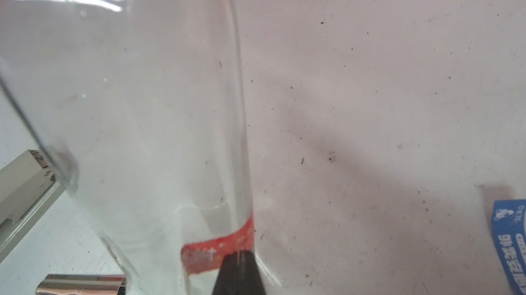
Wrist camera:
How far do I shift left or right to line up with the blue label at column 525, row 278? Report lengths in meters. Right by 0.182 meters.
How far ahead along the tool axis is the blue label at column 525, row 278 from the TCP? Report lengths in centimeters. ~5.5 centimeters.
